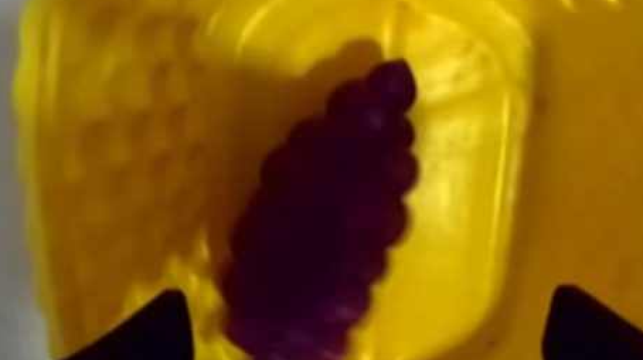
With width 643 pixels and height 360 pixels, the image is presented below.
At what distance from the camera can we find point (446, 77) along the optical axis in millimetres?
212

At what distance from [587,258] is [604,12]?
0.09 m

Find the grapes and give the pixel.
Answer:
(326, 223)

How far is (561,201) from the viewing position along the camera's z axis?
208mm

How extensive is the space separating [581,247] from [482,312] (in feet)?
0.20

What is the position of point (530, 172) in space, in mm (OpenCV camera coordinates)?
(87, -3, 217)

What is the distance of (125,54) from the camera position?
144 mm

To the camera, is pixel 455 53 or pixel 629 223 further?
pixel 455 53

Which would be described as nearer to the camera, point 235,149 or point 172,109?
point 172,109

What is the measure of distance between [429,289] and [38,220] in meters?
0.17

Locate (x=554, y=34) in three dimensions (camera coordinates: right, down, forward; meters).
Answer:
(0.091, -0.057, 0.196)

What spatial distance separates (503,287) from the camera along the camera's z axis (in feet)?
0.77

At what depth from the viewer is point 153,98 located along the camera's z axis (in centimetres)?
16.7

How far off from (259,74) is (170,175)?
0.182 feet

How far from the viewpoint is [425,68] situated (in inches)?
8.35

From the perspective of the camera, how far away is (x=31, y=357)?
267mm

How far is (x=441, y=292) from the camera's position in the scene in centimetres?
23.7

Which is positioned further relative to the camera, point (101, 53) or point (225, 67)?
point (225, 67)
